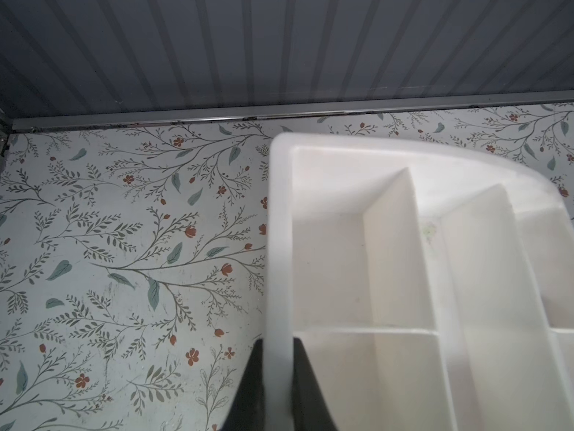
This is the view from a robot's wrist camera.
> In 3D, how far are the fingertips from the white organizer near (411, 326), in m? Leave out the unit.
0.081
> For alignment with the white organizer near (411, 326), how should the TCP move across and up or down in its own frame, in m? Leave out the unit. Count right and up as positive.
0.072, -0.023
